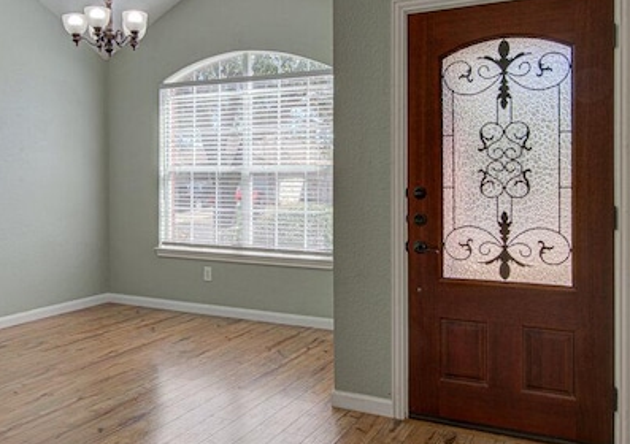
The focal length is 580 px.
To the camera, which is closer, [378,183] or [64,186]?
[378,183]

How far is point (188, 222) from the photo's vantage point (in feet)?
19.3

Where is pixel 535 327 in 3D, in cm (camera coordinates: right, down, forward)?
(106, 51, 275)

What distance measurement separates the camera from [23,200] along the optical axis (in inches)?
215

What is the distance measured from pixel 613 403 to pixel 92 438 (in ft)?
8.16

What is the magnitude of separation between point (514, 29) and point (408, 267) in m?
1.29

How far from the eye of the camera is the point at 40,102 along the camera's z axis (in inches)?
218

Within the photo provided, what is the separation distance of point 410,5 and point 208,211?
3339 millimetres

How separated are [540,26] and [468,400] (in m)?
1.87

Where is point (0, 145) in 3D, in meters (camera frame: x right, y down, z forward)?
(-2.70, -0.66, 5.21)

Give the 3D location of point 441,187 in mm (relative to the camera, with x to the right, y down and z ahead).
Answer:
(654, -175, 2957)

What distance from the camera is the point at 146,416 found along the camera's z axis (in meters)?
3.22

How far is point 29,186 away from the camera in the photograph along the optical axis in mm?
5511

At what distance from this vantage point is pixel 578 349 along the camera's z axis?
266 cm

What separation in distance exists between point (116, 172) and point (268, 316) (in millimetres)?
2313

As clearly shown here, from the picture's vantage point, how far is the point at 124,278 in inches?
245

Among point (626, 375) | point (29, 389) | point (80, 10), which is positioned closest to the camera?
point (626, 375)

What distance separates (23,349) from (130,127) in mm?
2485

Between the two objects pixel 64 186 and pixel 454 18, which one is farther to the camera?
pixel 64 186

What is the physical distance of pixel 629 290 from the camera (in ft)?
8.29

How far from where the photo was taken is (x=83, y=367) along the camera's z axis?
4127 mm

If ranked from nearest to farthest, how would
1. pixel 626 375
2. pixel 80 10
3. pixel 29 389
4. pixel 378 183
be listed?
pixel 626 375 → pixel 378 183 → pixel 29 389 → pixel 80 10
